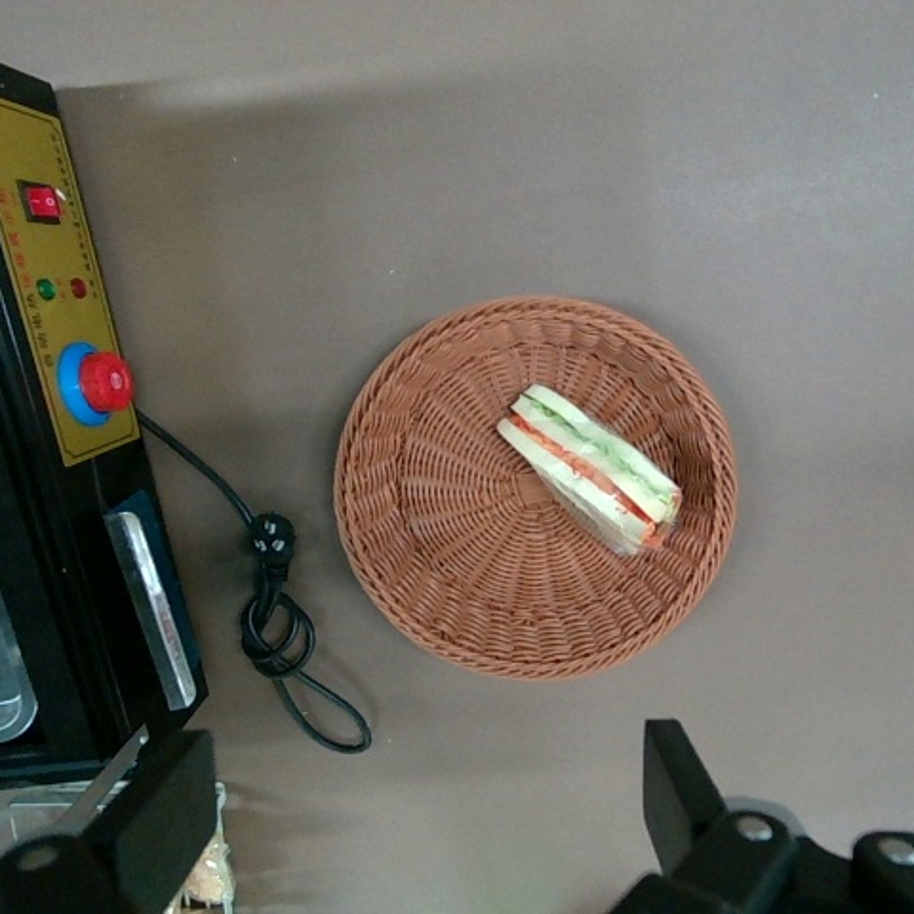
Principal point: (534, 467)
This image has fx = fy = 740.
Estimate the offset from the camera to the sandwich in m, expressed along x right, y down, z forward.
Answer: (0.055, 0.018, 0.477)
